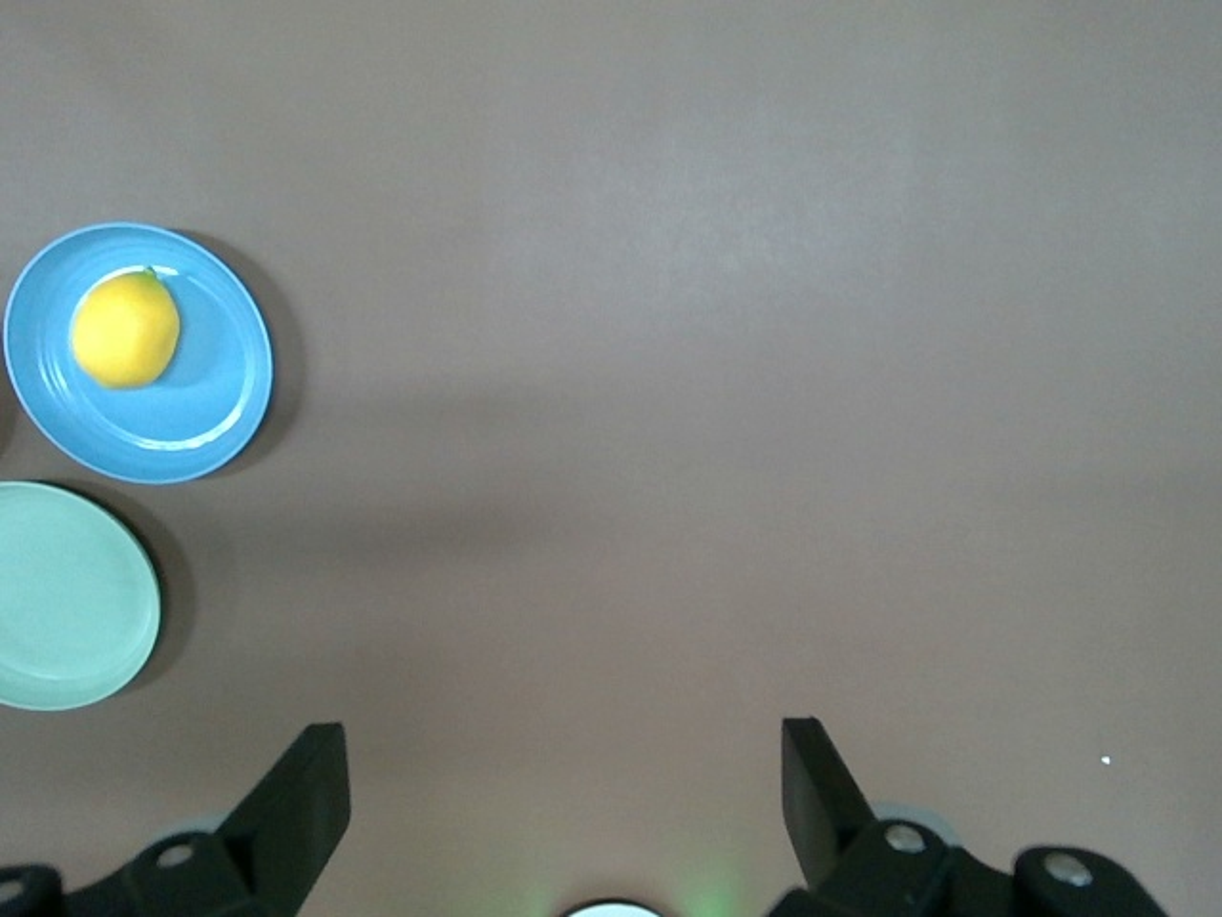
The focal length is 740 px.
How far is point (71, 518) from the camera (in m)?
0.61
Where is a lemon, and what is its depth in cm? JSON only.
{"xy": [125, 323], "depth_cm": 52.5}
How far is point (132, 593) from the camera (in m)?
0.62
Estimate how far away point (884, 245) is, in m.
0.58
